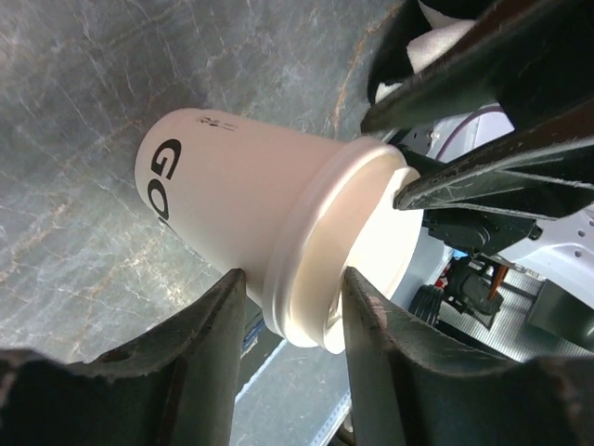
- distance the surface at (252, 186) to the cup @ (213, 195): 1.9 cm.
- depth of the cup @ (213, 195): 15.6 cm.
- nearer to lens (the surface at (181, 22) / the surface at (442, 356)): The surface at (442, 356).
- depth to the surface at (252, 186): 14.6 cm.
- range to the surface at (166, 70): 18.8 cm.
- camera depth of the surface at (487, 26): 14.6 cm.
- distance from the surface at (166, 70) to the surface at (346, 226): 11.9 cm.
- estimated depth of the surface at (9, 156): 15.1 cm.
